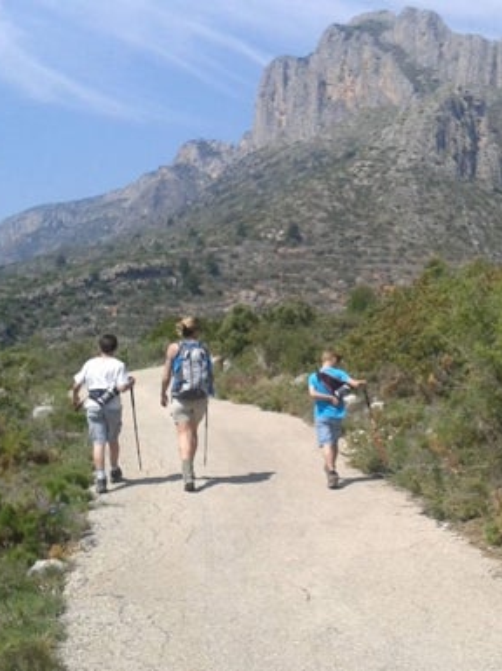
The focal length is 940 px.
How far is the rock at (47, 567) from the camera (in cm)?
778.9
